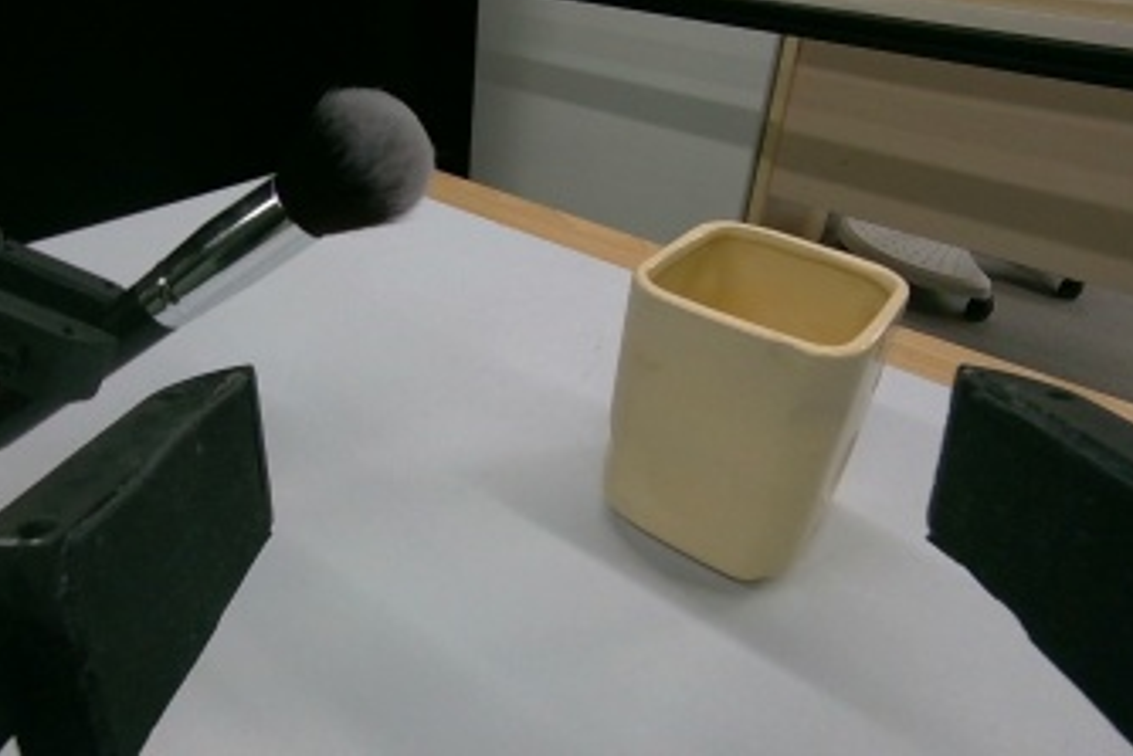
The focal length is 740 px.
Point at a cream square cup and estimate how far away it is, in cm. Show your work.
Position in the image: (727, 272)
Edges: (676, 546), (788, 237)
Size in pixels = sqrt((788 - 676)^2 + (546 - 237)^2) = 329 px
Real size ≈ 12.8 cm
Distance from the camera = focal length * real size / size in pixels = 740 * 12.8 / 329 = 28.8 cm
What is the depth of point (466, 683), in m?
0.24
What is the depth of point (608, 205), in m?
1.72
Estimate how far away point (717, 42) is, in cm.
141.0
